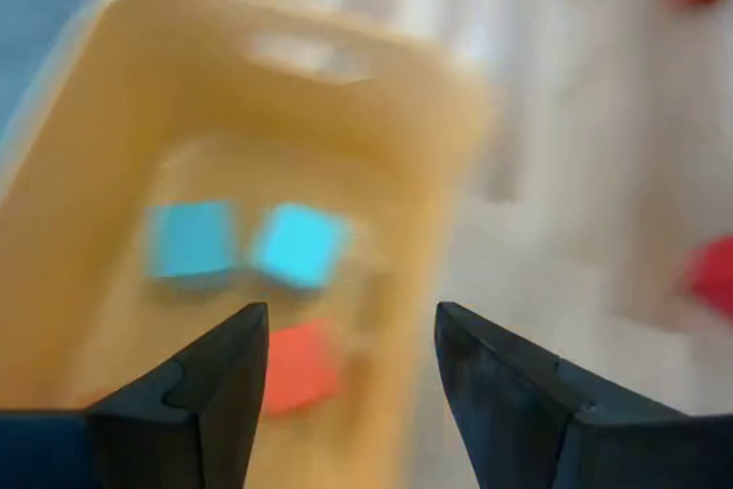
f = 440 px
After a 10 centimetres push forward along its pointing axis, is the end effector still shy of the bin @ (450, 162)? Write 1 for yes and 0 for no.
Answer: 0
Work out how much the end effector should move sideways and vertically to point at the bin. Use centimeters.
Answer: 4.2 centimetres to the right and 2.8 centimetres up
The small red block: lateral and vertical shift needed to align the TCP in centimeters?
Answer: 1.7 centimetres to the left and 4.3 centimetres down
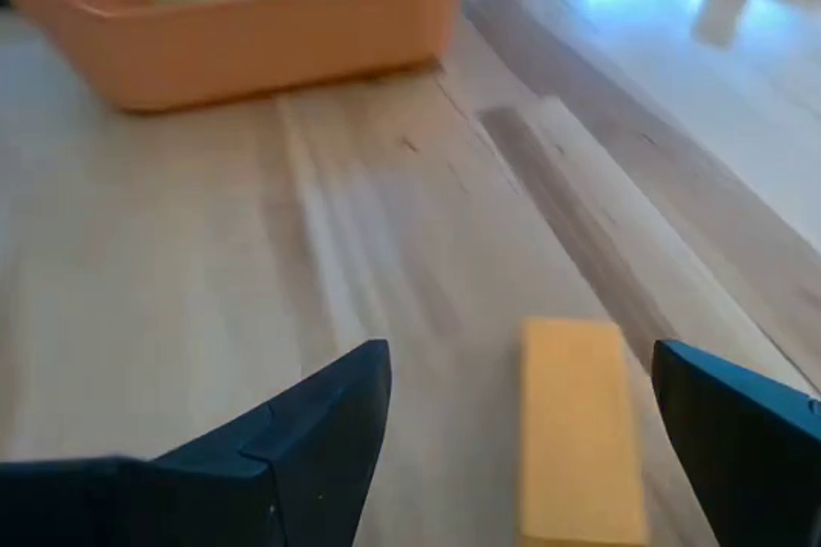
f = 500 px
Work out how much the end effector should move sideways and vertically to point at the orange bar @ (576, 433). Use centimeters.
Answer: 1.3 centimetres to the right and 2.6 centimetres down
